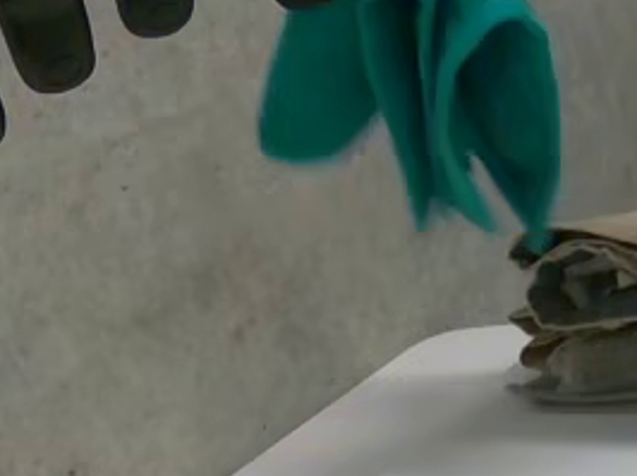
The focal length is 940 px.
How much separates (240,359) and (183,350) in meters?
0.061

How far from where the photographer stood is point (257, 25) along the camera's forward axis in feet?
2.978

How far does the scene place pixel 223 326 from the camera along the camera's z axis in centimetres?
83.0

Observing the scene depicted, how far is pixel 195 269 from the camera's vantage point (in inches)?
32.25

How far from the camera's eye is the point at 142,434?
2.488ft

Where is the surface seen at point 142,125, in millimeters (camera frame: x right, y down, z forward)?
(-147, -92, 805)

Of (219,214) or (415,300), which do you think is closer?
(219,214)

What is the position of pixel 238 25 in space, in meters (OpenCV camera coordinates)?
(-0.073, -0.193, 0.892)

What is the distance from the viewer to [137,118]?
0.802 metres

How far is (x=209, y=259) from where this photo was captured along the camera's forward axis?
0.831 metres

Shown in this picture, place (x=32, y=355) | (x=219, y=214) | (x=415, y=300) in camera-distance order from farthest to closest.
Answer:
1. (x=415, y=300)
2. (x=219, y=214)
3. (x=32, y=355)

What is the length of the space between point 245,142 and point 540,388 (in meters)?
0.355

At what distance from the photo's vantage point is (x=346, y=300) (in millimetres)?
938

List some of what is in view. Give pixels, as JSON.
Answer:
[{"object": "towel", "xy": [439, 39]}]

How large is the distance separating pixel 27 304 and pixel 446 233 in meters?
0.508

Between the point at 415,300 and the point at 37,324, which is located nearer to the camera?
the point at 37,324

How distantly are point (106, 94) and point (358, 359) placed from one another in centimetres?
35.4

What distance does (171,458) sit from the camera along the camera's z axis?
77.2 cm
